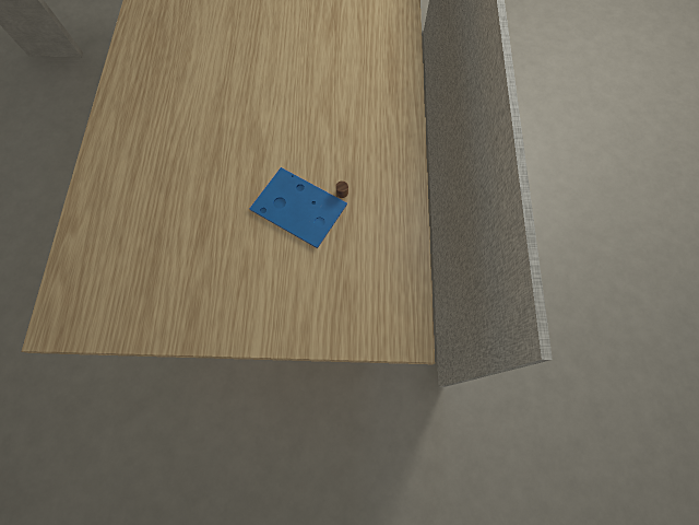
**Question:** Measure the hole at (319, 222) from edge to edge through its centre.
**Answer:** 0.029 m

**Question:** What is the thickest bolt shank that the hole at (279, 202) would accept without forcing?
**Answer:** 0.034 m

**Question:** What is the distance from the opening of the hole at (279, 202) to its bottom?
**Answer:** 0.006 m

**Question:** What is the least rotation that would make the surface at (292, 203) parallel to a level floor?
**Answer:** 1 degree

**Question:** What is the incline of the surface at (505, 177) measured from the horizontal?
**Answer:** 90 degrees

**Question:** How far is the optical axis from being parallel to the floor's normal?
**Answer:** 20 degrees

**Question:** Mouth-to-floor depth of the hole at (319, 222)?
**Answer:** 0.003 m

